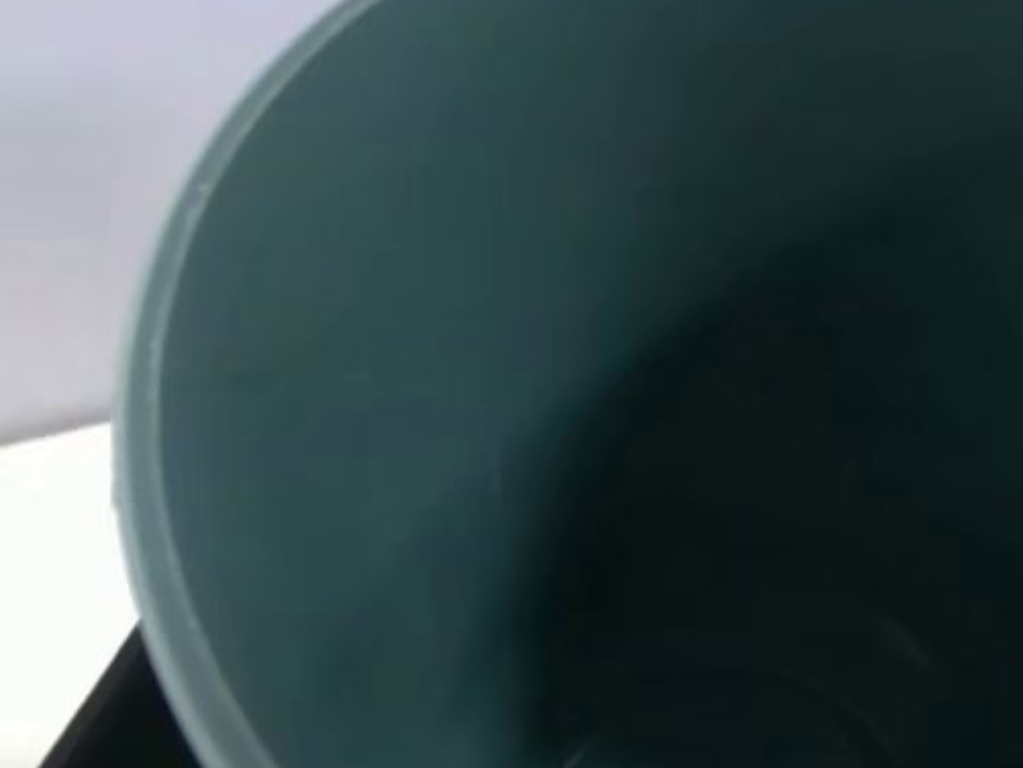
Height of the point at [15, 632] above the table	0.0 centimeters.
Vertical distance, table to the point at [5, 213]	7.2 centimeters.
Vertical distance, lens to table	24.5 centimeters.
